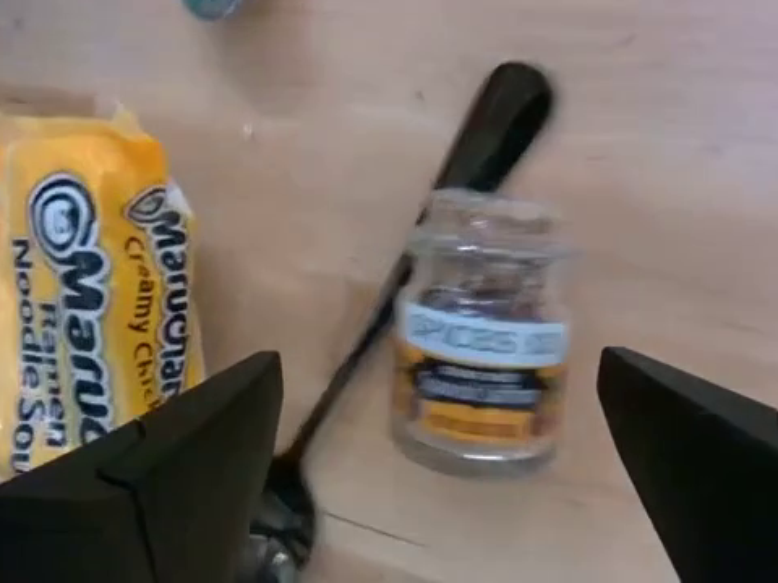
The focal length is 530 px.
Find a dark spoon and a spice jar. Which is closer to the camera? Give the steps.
Dark spoon: pixel (511, 107), depth ≈ 13.1 cm
Spice jar: pixel (482, 310), depth ≈ 10.6 cm
Comparison: 10.6 < 13.1
Closer to the camera: spice jar
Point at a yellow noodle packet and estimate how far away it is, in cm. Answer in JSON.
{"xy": [42, 331], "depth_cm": 13.1}
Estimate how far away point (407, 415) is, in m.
0.116
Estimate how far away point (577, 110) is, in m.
0.129
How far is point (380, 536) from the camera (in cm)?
16.7
